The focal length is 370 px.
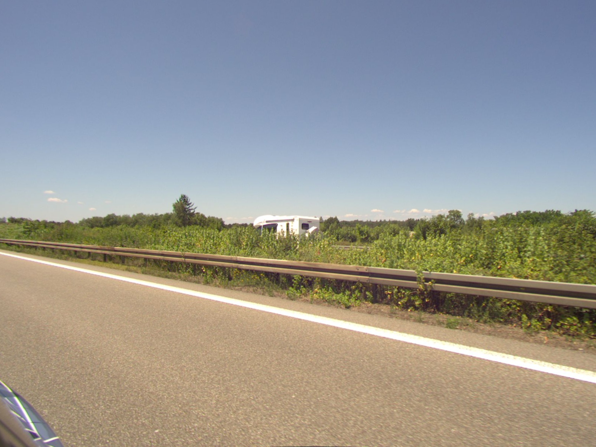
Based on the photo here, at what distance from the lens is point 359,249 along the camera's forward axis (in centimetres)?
871

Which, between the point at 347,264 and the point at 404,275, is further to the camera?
the point at 347,264

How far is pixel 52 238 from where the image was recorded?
2369 cm

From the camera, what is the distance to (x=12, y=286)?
1022 cm

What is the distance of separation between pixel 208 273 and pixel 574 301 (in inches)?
344

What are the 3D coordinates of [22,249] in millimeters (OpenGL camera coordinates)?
(-19268, -1763, -27008)

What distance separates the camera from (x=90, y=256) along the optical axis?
18.4m

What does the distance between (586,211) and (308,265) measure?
1128 inches

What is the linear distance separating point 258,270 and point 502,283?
17.8 feet

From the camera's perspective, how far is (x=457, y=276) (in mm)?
5625

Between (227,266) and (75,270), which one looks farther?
(75,270)

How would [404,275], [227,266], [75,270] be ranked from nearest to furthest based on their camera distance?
[404,275] → [227,266] → [75,270]

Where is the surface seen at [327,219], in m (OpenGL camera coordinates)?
(2.04, 0.27, -24.70)

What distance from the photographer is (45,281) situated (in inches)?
436

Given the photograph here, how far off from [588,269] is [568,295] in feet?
3.07

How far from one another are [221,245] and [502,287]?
9.76 m

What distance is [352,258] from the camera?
8.62m

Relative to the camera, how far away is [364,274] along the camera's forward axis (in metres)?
6.84

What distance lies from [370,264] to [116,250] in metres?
11.5

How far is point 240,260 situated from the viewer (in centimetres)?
946

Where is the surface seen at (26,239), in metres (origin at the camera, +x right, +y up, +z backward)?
(-18.66, -1.06, -26.57)

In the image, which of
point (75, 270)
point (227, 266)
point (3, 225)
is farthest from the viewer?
point (3, 225)

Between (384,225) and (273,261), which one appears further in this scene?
(384,225)
